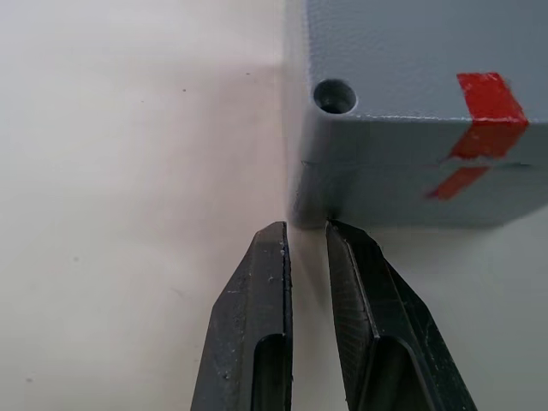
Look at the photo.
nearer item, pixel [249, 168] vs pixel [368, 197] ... Pixel [368, 197].
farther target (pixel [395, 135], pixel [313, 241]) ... Pixel [313, 241].
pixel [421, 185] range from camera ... 76 millimeters.
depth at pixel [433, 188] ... 77 millimeters.
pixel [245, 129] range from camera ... 119 millimeters.
